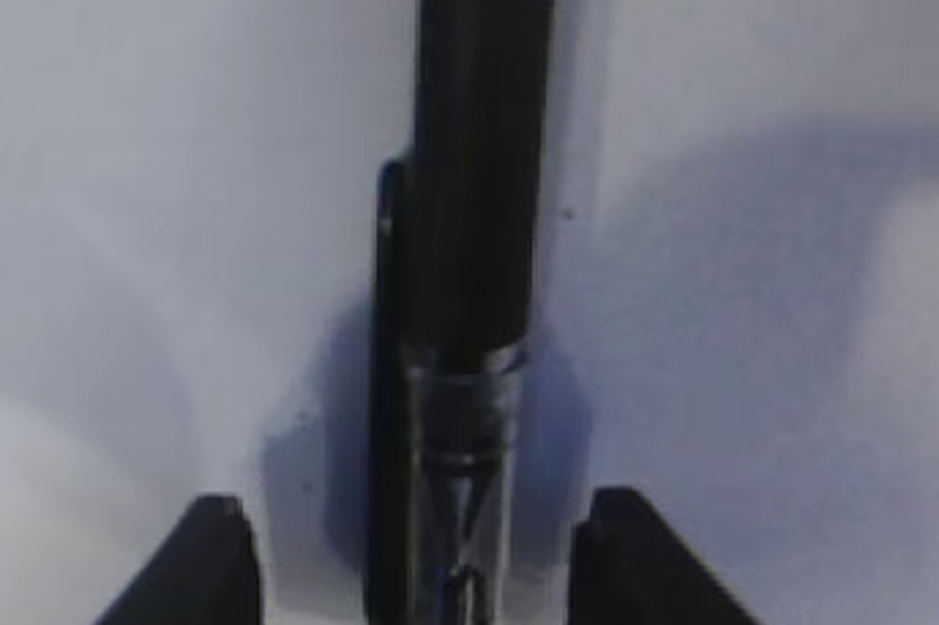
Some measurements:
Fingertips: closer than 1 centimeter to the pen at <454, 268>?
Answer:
no
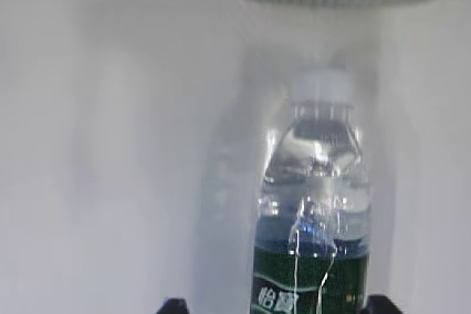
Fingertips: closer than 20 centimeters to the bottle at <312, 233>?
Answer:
yes
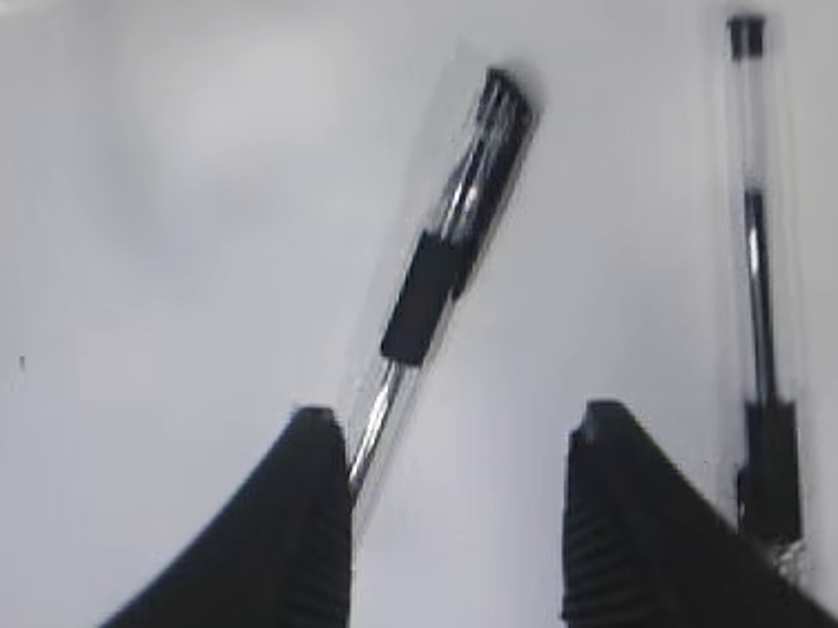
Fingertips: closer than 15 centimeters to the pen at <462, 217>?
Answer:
yes
